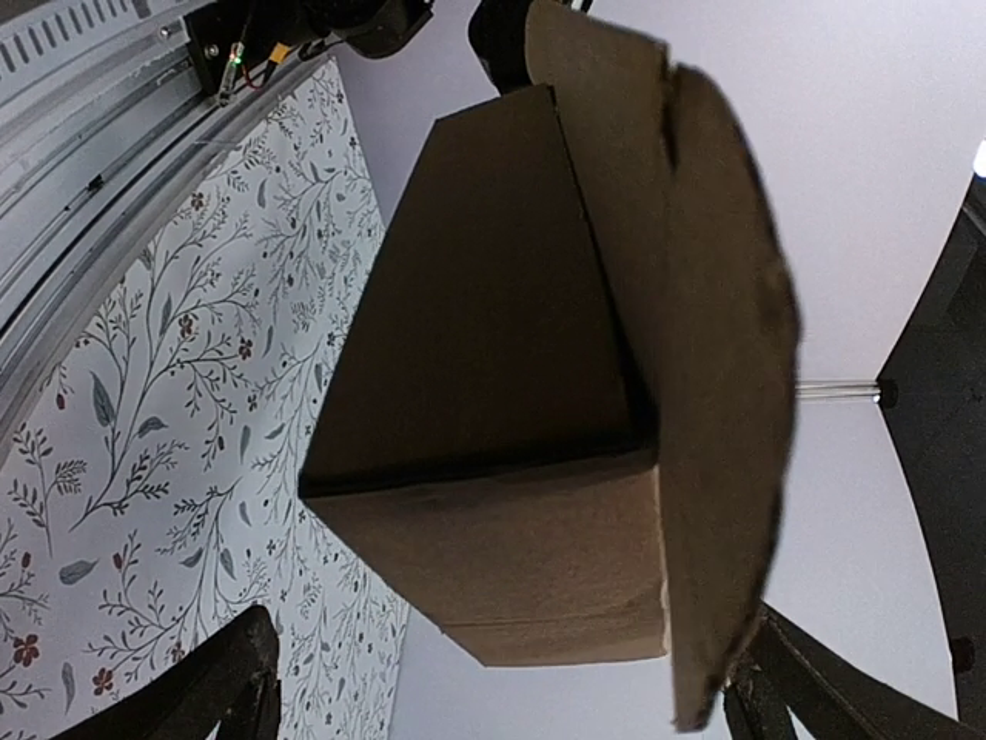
Q: Starting at the middle of the photo, does the path to the floral cloth near (x=156, y=520) head away from or towards the right border?
A: away from
Q: Relative to the floral cloth near (x=156, y=520), is steering to the right a move away from or toward it?
A: away from
